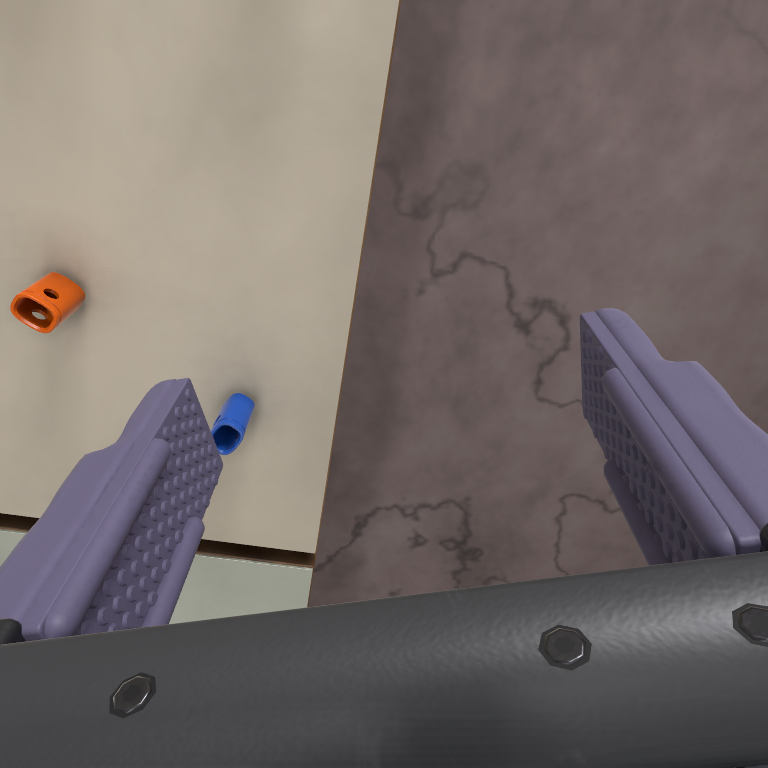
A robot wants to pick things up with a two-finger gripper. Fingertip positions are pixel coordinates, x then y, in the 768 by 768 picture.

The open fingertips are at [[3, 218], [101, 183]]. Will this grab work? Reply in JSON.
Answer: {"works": false, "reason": "misses"}

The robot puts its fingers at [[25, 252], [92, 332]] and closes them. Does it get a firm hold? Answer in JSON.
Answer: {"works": true}

